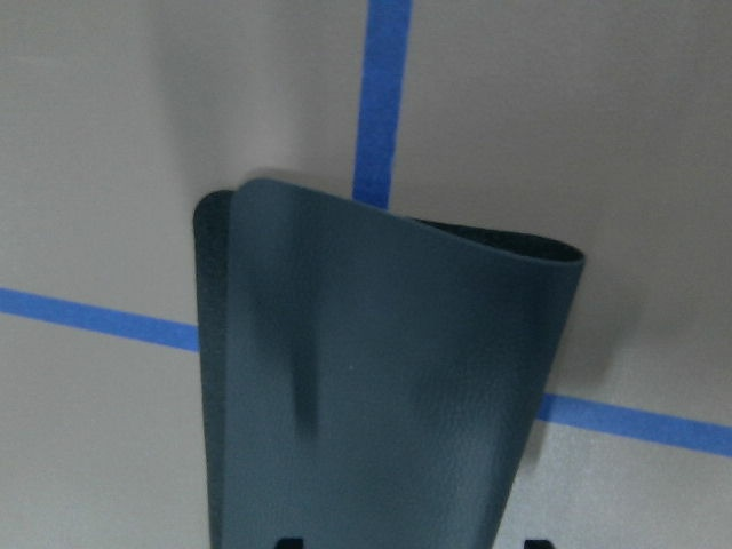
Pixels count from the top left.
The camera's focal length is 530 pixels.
The image puts point (604, 392) at a depth of 14.9 cm.
In this image, the depth of point (158, 64) is roughly 13.7 cm.
Depth comparison of point (53, 110) and point (577, 158): the farther is point (53, 110).
